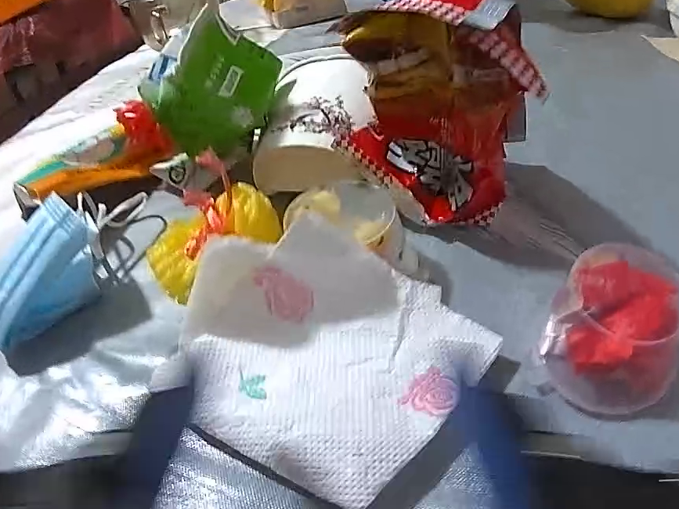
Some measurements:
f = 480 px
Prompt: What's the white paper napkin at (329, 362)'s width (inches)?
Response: 3.2 in

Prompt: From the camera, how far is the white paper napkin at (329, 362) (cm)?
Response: 15.2 cm

